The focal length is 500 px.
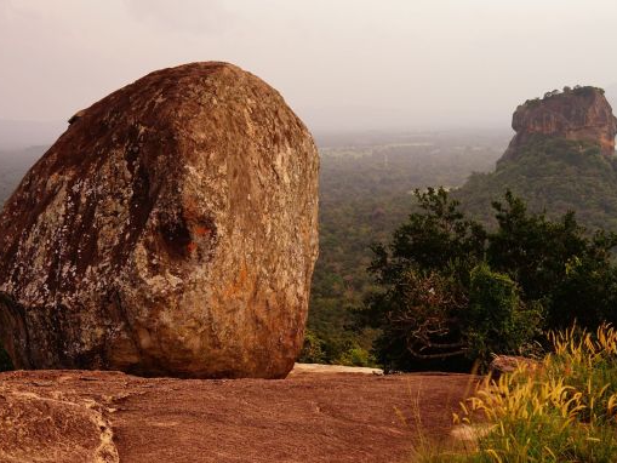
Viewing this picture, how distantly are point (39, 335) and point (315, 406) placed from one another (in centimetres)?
562

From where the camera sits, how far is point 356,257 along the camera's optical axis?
64.7 metres

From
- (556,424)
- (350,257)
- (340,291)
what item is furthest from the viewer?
(350,257)

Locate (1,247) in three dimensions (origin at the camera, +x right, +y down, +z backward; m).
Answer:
(-5.99, 0.32, -10.20)

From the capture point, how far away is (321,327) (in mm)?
35487

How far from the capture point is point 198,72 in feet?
35.2

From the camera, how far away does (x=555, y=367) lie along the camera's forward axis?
5398 millimetres

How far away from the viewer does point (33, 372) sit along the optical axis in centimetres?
748

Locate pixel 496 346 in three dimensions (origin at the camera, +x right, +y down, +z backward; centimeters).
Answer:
(424, 259, -1097)

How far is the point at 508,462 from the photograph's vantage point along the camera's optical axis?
3627 mm

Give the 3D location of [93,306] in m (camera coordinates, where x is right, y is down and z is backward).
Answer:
(-3.51, 1.23, -8.45)

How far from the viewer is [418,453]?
13.5 ft

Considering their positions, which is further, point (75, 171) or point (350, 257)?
point (350, 257)

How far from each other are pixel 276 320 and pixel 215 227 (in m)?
2.48

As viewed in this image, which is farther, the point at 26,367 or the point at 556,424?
the point at 26,367

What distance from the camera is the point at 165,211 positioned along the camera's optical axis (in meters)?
8.69

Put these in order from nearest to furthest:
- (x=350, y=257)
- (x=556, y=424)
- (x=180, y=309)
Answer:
(x=556, y=424), (x=180, y=309), (x=350, y=257)

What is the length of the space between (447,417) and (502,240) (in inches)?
524

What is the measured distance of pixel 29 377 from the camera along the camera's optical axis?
7099 millimetres

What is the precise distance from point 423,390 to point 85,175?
729 cm

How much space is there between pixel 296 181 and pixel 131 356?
16.9 feet

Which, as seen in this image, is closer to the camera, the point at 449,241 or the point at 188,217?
the point at 188,217

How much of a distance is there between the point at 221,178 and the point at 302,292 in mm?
3308
